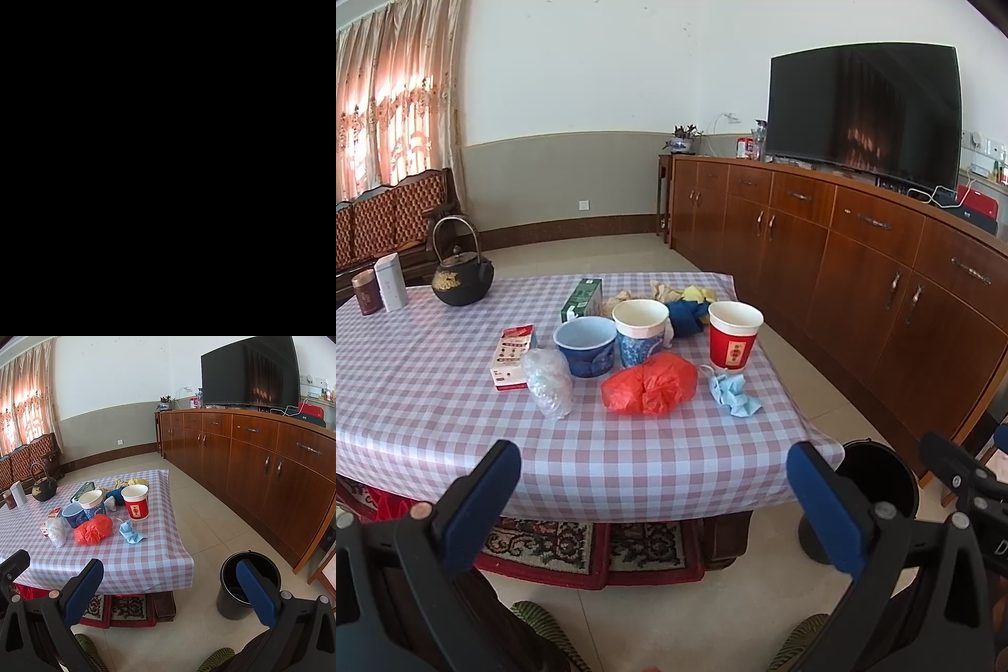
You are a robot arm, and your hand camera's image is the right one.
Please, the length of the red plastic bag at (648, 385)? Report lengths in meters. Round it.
0.11
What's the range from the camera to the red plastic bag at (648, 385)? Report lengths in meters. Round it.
0.34
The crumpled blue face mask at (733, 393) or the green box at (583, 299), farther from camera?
green box
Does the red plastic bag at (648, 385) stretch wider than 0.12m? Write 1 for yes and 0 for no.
0
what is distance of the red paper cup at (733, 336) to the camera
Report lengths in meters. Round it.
0.39
